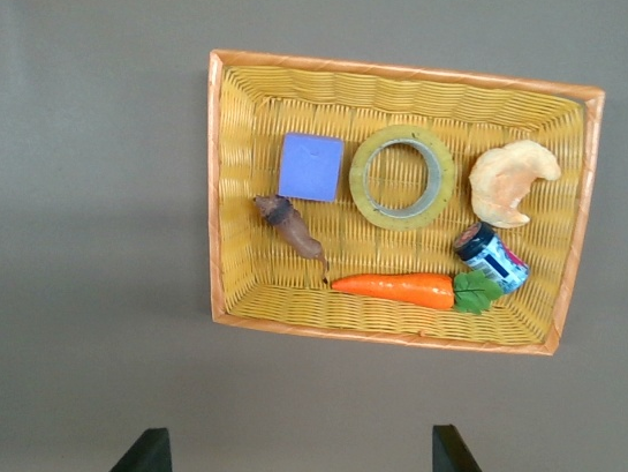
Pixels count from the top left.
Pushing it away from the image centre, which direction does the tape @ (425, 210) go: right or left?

right

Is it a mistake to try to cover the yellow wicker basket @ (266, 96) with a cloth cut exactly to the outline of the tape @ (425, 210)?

yes

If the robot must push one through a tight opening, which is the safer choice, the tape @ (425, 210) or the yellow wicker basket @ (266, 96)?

the tape

